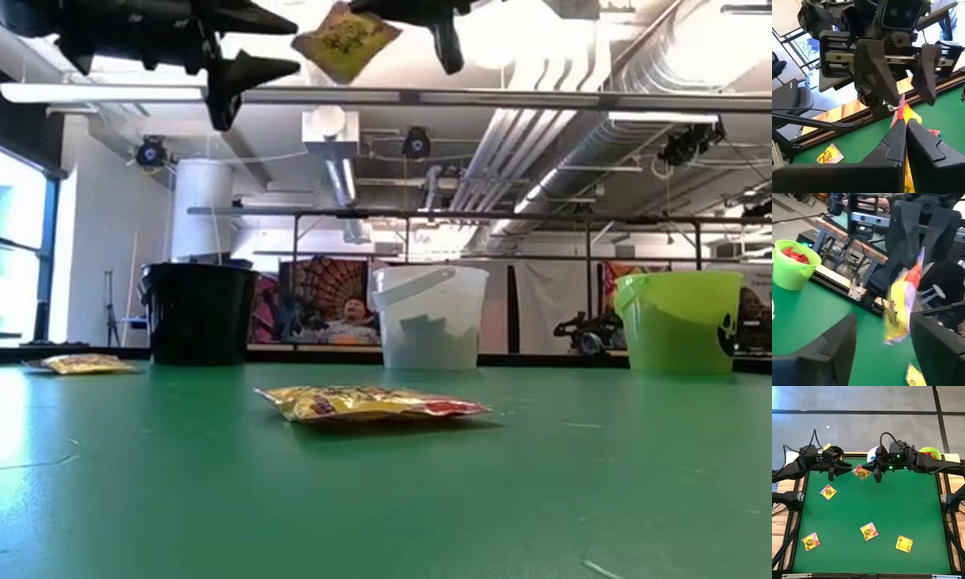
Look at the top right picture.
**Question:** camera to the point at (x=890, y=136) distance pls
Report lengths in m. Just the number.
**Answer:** 0.076

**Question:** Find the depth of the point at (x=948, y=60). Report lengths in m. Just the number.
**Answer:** 0.231

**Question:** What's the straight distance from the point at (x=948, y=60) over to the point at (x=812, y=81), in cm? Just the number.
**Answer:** 318.7

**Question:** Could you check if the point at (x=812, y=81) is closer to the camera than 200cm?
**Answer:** no

